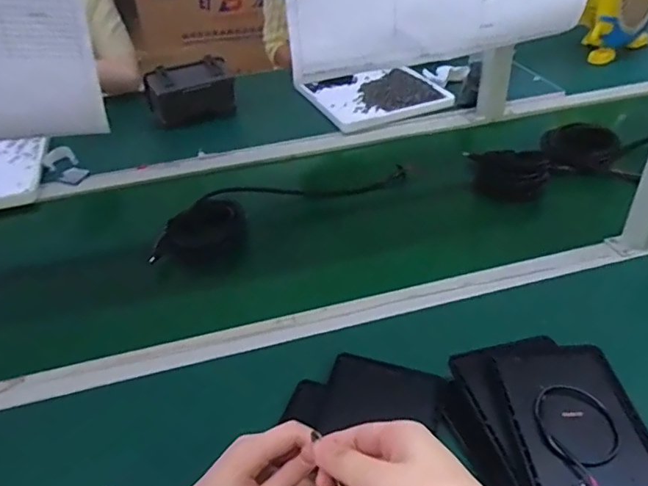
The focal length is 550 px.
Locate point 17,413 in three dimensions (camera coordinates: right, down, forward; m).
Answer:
(-0.336, 0.187, 0.605)

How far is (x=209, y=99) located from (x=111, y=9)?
47.0 cm

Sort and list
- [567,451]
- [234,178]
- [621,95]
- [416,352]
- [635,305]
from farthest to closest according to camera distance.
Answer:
[621,95]
[234,178]
[635,305]
[416,352]
[567,451]

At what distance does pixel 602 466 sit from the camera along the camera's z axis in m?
0.469

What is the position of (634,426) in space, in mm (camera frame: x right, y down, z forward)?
(279, 165, 498)

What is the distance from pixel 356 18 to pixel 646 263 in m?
0.523

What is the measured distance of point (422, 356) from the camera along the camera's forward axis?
2.043 ft

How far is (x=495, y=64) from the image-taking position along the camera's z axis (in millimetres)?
1078

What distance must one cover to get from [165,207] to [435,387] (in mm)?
643

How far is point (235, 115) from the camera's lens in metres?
1.212

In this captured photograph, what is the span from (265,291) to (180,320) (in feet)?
0.398

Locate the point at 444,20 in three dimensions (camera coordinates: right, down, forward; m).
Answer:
(0.113, -0.210, 0.516)

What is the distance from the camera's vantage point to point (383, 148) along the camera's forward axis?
1.105m

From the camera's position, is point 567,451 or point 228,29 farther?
point 228,29

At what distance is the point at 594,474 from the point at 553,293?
279mm

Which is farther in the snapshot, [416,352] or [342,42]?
[416,352]

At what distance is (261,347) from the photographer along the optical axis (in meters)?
0.662

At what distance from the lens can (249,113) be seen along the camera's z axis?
48.20 inches

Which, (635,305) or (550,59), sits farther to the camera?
(550,59)

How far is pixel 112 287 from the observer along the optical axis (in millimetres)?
795

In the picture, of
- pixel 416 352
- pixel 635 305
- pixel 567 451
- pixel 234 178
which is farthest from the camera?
pixel 234 178

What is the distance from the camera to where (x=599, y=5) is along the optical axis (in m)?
1.285

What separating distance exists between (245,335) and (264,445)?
0.872ft
